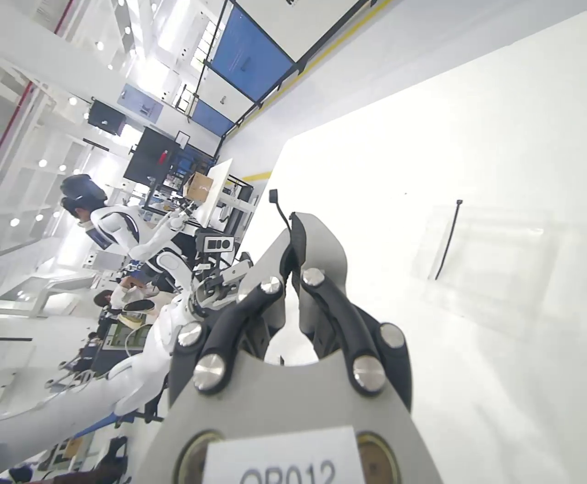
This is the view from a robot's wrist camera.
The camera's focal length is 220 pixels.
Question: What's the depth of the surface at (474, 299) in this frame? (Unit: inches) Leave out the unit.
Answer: 8.8

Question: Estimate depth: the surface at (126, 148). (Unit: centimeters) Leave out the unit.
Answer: 487.2

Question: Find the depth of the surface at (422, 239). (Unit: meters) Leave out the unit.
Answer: 0.288

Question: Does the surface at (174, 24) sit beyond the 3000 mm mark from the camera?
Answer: yep

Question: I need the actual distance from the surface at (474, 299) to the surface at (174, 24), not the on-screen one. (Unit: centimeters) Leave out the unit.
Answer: 704.3

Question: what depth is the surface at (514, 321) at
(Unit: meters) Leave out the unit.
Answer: 0.195

